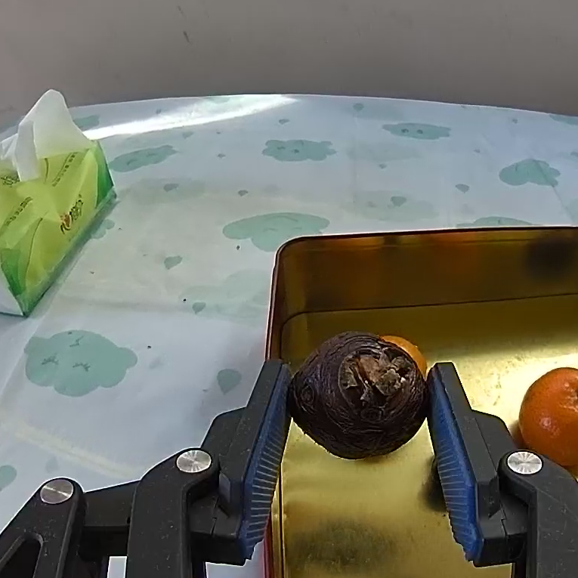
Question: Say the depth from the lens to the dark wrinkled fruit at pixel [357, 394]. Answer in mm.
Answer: 107

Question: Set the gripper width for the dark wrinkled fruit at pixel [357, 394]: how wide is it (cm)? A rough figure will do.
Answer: 3

